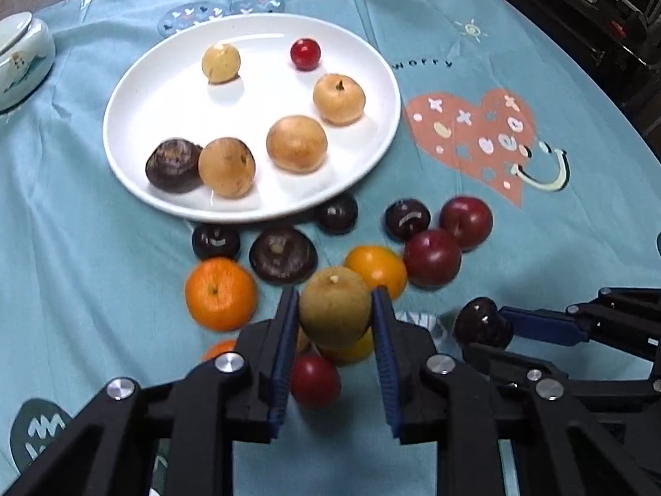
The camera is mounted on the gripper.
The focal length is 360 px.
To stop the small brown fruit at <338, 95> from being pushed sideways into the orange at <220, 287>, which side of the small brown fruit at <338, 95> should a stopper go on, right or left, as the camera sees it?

Left

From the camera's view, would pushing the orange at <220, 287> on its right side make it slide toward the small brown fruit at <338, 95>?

No

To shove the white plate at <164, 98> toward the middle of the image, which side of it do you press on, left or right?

Left

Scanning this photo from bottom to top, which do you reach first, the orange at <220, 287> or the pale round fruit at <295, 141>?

The orange

